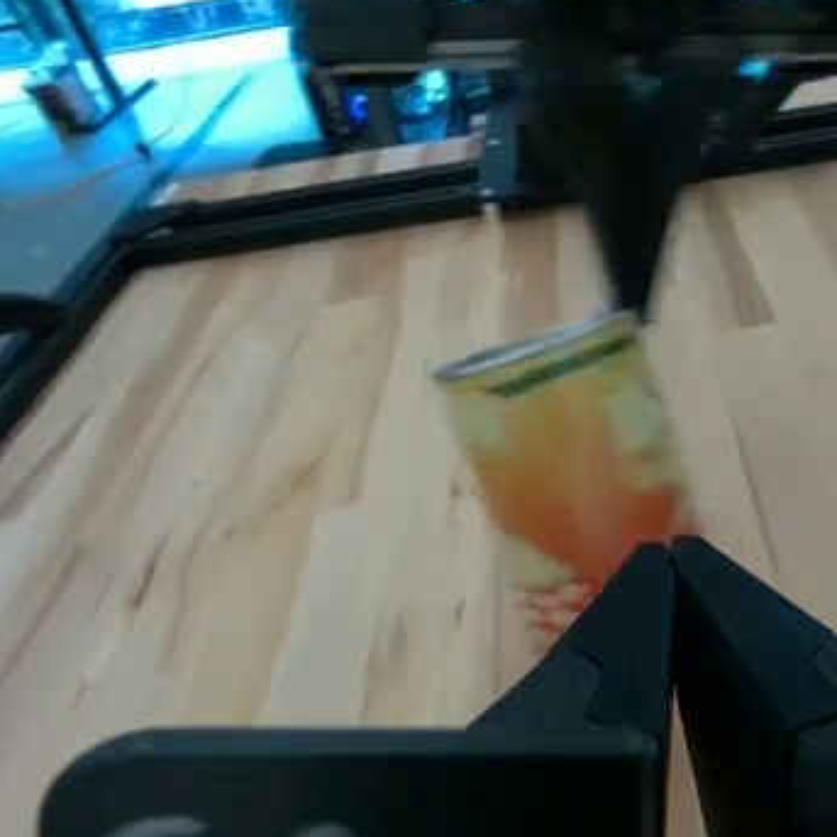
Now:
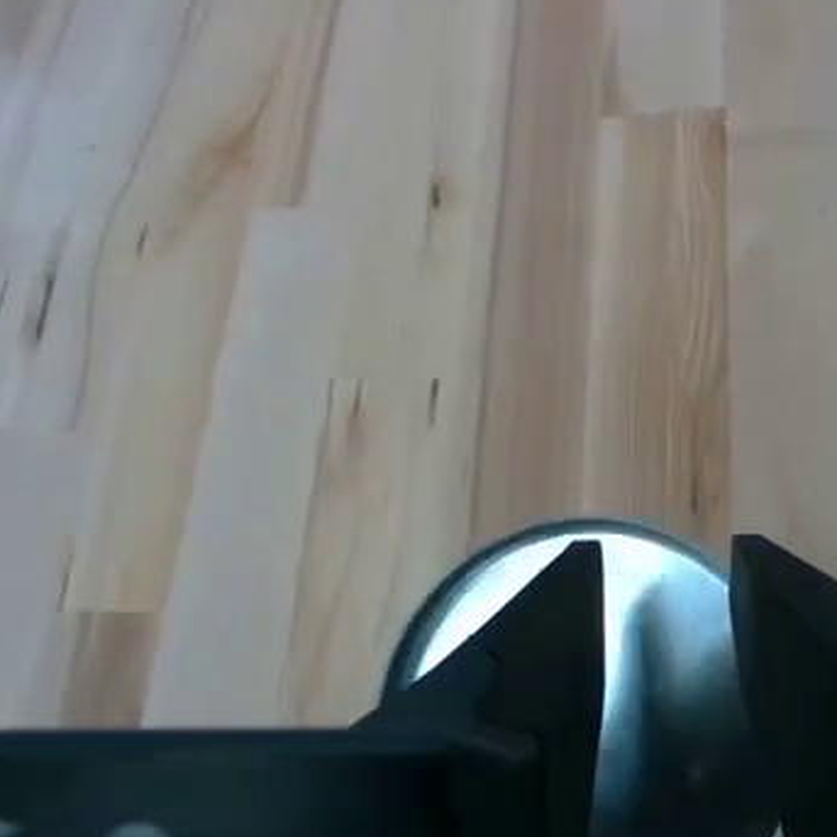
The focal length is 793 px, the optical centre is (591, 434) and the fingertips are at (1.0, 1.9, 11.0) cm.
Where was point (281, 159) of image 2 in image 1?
[340, 478]
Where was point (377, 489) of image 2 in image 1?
[418, 675]
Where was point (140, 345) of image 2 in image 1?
[225, 603]
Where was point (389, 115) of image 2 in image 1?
[419, 448]
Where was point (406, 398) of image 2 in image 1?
[438, 615]
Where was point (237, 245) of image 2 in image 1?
[307, 531]
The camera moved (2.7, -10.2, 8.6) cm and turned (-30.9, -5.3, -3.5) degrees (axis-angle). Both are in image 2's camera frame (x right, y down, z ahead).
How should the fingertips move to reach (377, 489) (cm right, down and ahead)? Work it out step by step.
Same point in image 1: (418, 675)
Lens distortion: small
Without the rotation = (418, 675) rotated by (30.9, 5.3, 3.5) degrees = (496, 227)
Disparity in y = 227 - 489 = -262 px
Pixels from centre = 227 - 434 = -207 px
Depth = (focal length · move down - pixels from centre · move ahead) / disparity = (793 · (-10.2) - (-207) · 8.6) / (-262) = (-8088.6 - (-1780.2)) / (-262) = -6308.4 / (-262) = 24.1 cm
Right of the camera = (x - centre x) · depth / focal length = (377 - 591) · 24.1 / 793 = -6.5 cm
Down from the camera = (y - centre y) · depth / focal length = (489 - 434) · 24.1 / 793 = 1.7 cm
From the fingertips = (right, down, depth) - fingertips = (-6.5, 1.7, 24.1) - (1.0, 1.9, 11.0) = (-7.5, -0.2, 13.1) cm
If I closed now, would that point be between the fingertips? no
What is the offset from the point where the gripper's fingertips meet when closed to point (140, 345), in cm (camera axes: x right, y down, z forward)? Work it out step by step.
Same point in image 1: (225, 603)
Lens distortion: small
Without the rotation = (225, 603) rotated by (30.9, 5.3, 3.5) degrees = (303, 144)
Disparity in y = 144 - 345 = -201 px
Pixels from centre = 144 - 434 = -290 px
Depth = (focal length · move down - pixels from centre · move ahead) / disparity = (793 · (-10.2) - (-290) · 8.6) / (-201) = (-8088.6 - (-2494)) / (-201) = -5594.6 / (-201) = 27.8 cm
Right of the camera = (x - centre x) · depth / focal length = (140 - 591) · 27.8 / 793 = -15.8 cm
Down from the camera = (y - centre y) · depth / focal length = (345 - 434) · 27.8 / 793 = -3.1 cm
From the fingertips = (right, down, depth) - fingertips = (-15.8, -3.1, 27.8) - (1.0, 1.9, 11.0) = (-16.8, -5.0, 16.8) cm
If I closed now, would that point be between the fingertips? no
